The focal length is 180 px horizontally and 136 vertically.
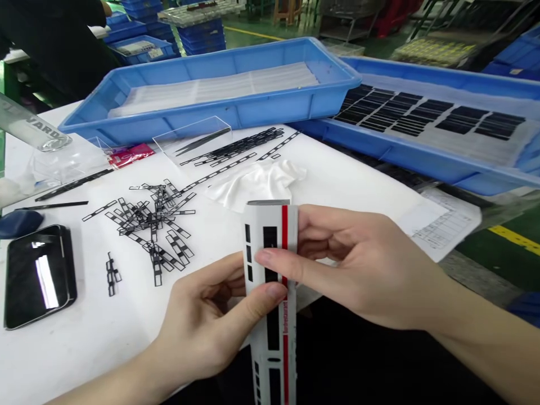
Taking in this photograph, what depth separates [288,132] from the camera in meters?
0.357

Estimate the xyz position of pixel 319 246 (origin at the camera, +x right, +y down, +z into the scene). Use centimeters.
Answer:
(3.9, 4.7, 14.8)

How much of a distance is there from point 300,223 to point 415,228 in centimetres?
22.4

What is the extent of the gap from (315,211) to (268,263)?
2.23 inches

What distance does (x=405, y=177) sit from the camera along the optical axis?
1.390 ft

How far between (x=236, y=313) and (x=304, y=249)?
0.077 metres

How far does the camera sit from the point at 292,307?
14.7 cm

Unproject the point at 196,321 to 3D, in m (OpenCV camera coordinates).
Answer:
(-0.053, 0.113, 0.121)

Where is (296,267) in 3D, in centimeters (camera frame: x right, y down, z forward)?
(1.5, 5.3, 11.2)

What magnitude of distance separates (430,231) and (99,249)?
0.558 metres

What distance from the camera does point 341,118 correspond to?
50.5cm

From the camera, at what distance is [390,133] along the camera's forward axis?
1.532 ft

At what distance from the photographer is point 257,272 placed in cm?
13.5

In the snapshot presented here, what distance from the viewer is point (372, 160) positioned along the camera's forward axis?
17.95 inches

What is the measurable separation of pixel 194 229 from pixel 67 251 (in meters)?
0.215

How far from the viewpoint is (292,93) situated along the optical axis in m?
0.302

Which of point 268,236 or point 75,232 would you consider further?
point 75,232

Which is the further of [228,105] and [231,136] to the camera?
[231,136]

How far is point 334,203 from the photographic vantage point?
26.7 cm

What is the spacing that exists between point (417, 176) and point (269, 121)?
0.350 m

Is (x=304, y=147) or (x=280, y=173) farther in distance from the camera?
(x=304, y=147)
